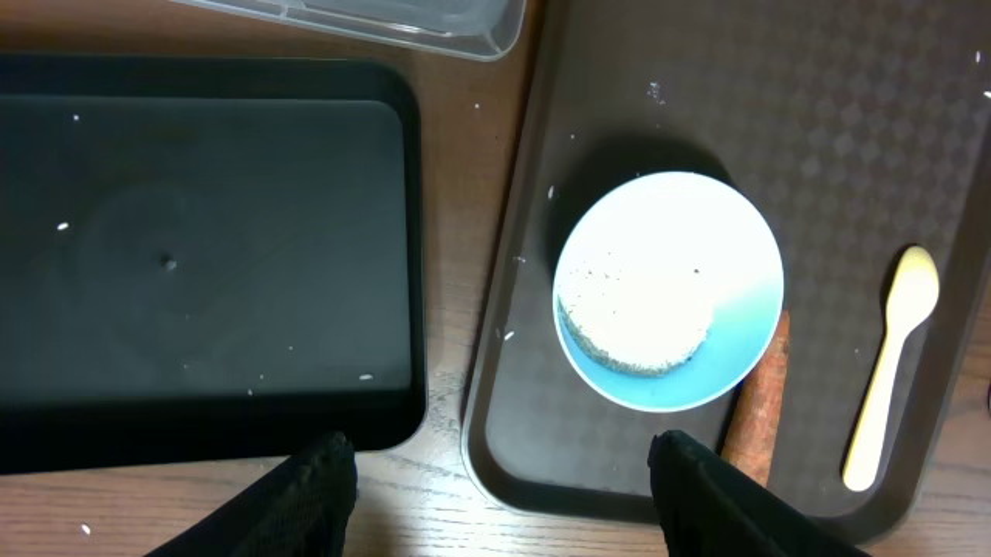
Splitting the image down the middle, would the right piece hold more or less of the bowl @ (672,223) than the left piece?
more
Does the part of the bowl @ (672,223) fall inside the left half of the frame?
no
